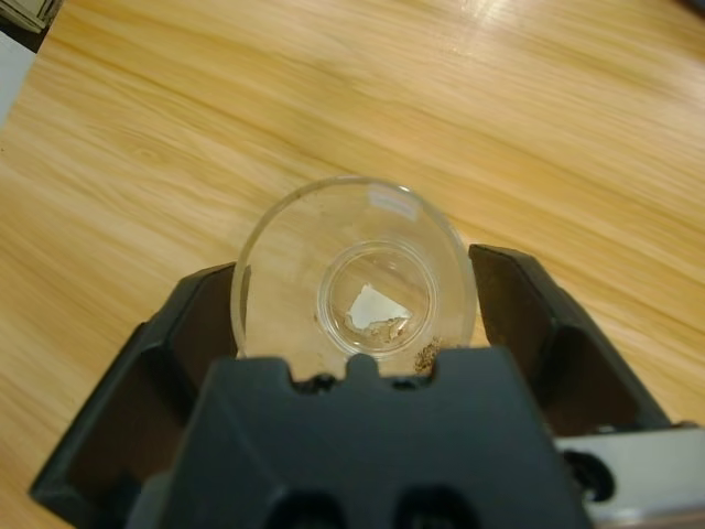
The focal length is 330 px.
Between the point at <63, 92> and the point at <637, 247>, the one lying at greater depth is the point at <63, 92>.
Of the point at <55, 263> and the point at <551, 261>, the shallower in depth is the point at <551, 261>.
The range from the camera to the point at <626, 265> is 15.6 cm.
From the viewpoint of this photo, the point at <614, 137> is 16.0 cm away.
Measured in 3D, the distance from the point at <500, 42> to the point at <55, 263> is 31.4 cm.
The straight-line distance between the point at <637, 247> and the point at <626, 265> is 1.0 cm.
